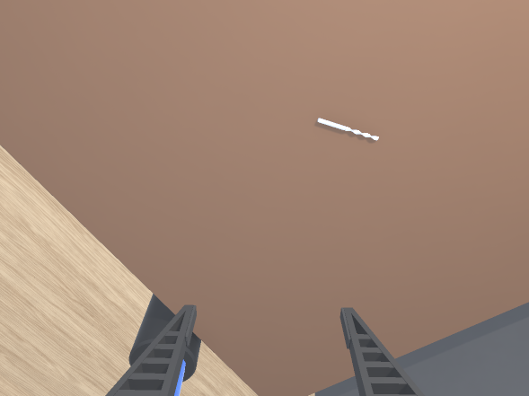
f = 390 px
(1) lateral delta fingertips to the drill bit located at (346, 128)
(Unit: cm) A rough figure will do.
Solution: right: 7 centimeters
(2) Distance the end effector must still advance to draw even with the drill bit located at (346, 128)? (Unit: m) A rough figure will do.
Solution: 0.28 meters
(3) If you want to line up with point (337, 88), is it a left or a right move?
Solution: right
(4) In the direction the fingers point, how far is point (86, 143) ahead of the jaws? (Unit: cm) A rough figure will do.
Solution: 27 centimeters
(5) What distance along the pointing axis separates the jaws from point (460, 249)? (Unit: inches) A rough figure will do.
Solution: 11 inches
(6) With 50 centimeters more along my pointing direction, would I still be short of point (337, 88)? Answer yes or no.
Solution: no
